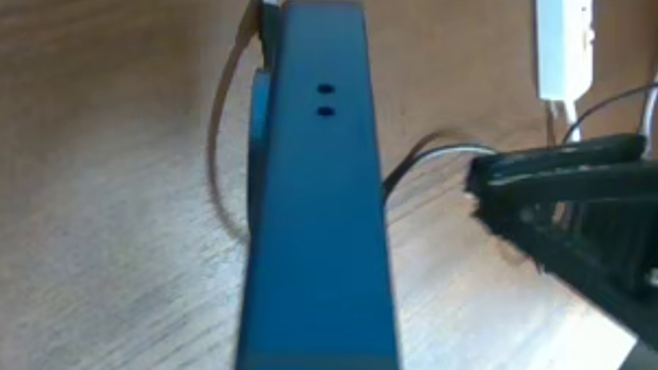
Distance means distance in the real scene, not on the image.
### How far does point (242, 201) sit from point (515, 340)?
Around 36.9 centimeters.

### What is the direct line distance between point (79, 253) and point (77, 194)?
That's roughly 2.5 centimeters.

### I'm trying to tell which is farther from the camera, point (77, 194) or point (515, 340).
That's point (515, 340).

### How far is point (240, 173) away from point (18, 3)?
Close to 13.3 centimeters.

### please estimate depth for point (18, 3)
The depth is 25.8 centimeters.

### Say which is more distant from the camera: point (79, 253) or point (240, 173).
That would be point (240, 173).

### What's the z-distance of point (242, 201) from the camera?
Looks like 35.6 centimeters.

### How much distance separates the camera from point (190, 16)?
It's roughly 31.9 centimeters from the lens.

